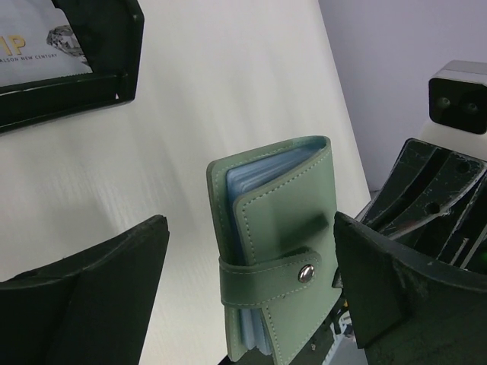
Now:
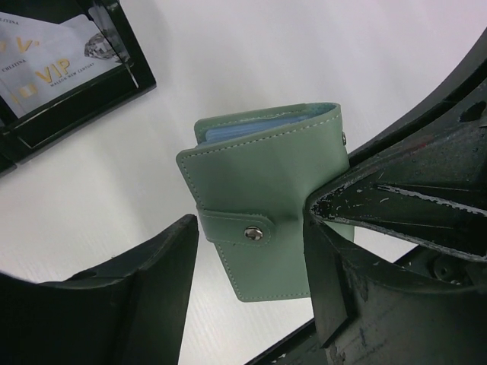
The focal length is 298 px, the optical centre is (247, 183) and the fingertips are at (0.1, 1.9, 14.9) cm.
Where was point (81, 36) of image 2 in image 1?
[46, 20]
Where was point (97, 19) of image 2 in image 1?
[76, 12]
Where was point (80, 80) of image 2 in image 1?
[36, 68]
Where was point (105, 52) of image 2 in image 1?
[72, 47]
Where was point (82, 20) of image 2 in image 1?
[48, 4]
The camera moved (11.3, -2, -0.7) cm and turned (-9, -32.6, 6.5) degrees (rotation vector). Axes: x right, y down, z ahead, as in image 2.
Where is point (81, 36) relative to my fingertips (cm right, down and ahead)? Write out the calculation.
Same point in image 1: (46, 20)
Lens distortion: small
Without the rotation = (46, 20) rotated by (9, 32.6, -6.5) degrees = (216, 6)
Parallax in x = 216 - 81 = 135 px
Pixels from centre = 216 - 247 = -31 px
Depth = (focal length * move right - pixels from centre * move ahead) / parallax = (298 * 11.3 - (-31) * (-0.7)) / 135 = (3367.4 - 21.7) / 135 = 3345.7 / 135 = 24.8 cm
Right of the camera ~ -14.0 cm
Down from the camera ~ -12.4 cm
From the fingertips = (right, down, depth) - fingertips = (-14.0, -12.4, 24.8) - (0.1, 1.9, 14.9) = (-14.1, -14.3, 9.9) cm
Between the fingers? no
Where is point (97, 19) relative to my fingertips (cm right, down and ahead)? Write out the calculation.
Same point in image 1: (76, 12)
Lens distortion: small
Without the rotation = (76, 12) rotated by (9, 32.6, -6.5) degrees = (236, -13)
Parallax in x = 236 - 97 = 139 px
Pixels from centre = 236 - 247 = -11 px
Depth = (focal length * move right - pixels from centre * move ahead) / parallax = (298 * 11.3 - (-11) * (-0.7)) / 139 = (3367.4 - 7.7) / 139 = 3359.7 / 139 = 24.2 cm
Right of the camera ~ -12.3 cm
Down from the camera ~ -13.5 cm
From the fingertips = (right, down, depth) - fingertips = (-12.3, -13.5, 24.2) - (0.1, 1.9, 14.9) = (-12.4, -15.4, 9.3) cm
Between the fingers? no
